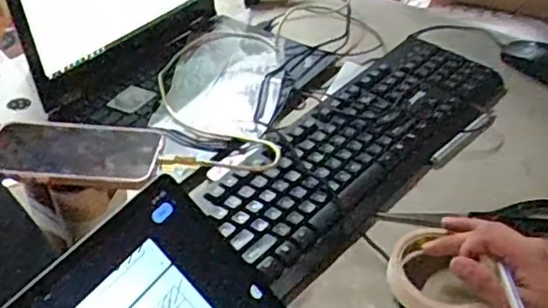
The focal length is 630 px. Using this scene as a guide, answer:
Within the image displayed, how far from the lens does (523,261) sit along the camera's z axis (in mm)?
487

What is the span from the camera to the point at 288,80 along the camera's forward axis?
800 mm

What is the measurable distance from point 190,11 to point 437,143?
43.5 centimetres

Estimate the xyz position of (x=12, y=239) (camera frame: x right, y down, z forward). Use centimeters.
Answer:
(-19.9, 6.5, 47.6)

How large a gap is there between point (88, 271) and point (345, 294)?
0.24 m

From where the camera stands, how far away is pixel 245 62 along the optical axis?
0.83 m

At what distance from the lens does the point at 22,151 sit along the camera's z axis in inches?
21.07

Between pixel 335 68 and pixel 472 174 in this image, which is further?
pixel 335 68

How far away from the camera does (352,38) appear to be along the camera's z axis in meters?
0.88

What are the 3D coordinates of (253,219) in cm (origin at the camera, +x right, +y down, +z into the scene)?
(-1.9, 6.2, 59.2)

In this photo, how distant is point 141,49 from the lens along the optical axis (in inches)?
35.03

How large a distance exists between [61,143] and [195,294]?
0.20 meters

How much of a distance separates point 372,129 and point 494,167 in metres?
0.14

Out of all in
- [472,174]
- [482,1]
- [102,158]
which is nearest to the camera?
[102,158]

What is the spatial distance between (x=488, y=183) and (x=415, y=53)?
0.720 ft

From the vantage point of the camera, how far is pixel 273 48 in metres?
0.86

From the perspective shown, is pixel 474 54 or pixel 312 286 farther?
pixel 474 54

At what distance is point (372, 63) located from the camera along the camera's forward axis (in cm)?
81.5

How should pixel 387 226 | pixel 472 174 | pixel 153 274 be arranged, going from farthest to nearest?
1. pixel 472 174
2. pixel 387 226
3. pixel 153 274

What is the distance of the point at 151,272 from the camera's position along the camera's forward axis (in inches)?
16.64

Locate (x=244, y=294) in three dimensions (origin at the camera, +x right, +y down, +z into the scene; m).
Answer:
(-0.021, 0.103, 0.458)

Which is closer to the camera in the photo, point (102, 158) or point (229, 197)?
point (102, 158)

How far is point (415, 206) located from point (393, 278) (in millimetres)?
115
